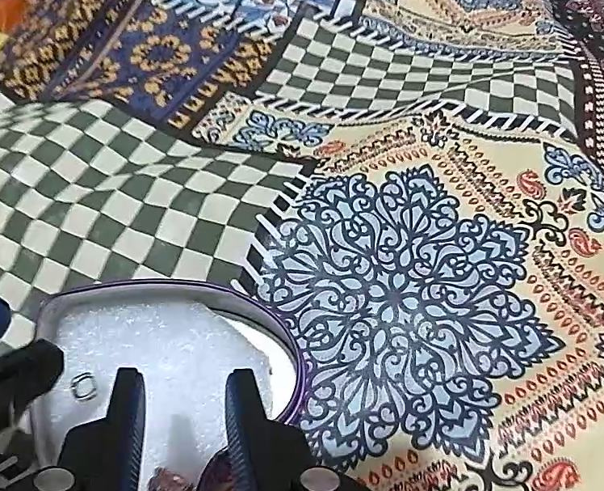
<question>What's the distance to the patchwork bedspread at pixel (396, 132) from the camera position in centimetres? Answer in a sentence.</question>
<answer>Looking through the camera, the patchwork bedspread at pixel (396, 132) is about 24.5 cm away.</answer>
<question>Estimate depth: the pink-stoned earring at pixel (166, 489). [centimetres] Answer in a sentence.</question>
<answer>The pink-stoned earring at pixel (166, 489) lies at roughly 14.2 cm from the camera.</answer>
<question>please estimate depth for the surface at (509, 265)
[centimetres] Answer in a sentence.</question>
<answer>Measured from the camera, the surface at (509, 265) is 20.1 cm away.</answer>
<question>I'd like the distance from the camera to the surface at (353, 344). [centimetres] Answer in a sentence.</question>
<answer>The distance from the camera to the surface at (353, 344) is 19.1 cm.</answer>
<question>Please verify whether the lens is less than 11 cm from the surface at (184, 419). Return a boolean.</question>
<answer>false</answer>
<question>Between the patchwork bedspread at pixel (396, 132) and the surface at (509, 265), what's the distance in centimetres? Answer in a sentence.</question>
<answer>Measured in 3D, the distance from the patchwork bedspread at pixel (396, 132) to the surface at (509, 265) is 8.7 cm.</answer>
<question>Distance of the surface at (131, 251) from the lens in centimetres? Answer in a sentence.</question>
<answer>The photo places the surface at (131, 251) at a depth of 20.9 cm.</answer>
